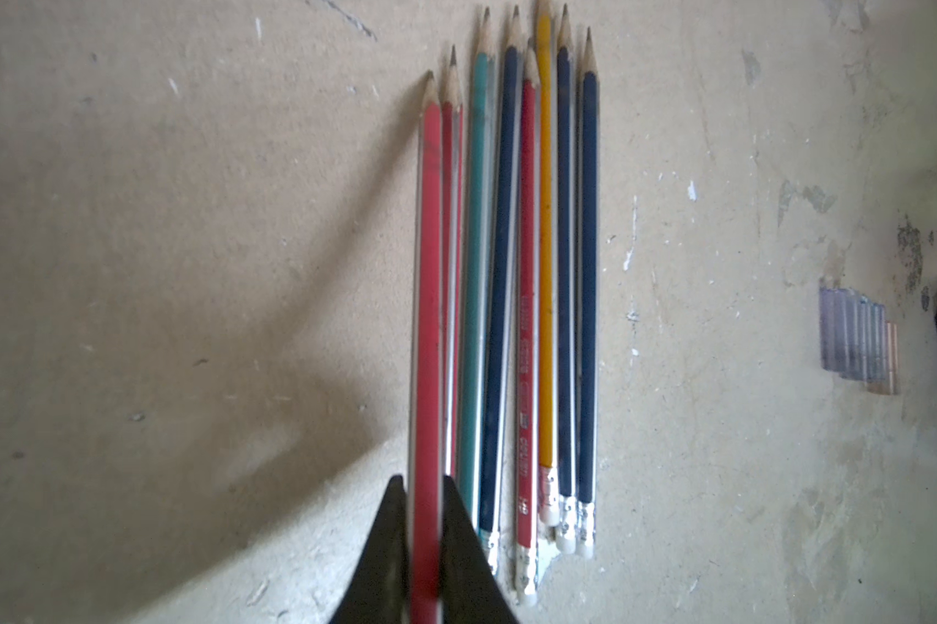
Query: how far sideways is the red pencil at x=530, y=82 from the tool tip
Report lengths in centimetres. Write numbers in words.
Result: right by four centimetres
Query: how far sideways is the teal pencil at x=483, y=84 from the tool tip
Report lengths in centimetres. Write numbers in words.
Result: right by two centimetres
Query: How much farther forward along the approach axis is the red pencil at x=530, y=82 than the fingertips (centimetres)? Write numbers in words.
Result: nine centimetres
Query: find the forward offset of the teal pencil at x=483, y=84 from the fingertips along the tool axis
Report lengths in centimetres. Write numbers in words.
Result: eight centimetres
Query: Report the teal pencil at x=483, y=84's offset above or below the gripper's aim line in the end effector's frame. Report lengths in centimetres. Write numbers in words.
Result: up by nine centimetres
